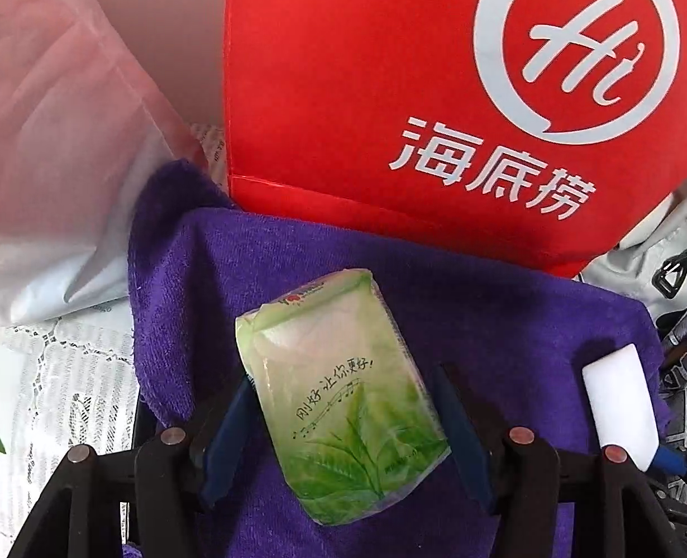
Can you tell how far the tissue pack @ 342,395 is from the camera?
95 mm
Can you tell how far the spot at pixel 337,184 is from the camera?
140 mm
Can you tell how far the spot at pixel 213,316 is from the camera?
141 mm
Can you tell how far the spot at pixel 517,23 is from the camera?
70 mm
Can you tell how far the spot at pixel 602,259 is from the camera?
217 mm
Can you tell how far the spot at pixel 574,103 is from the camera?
89 mm
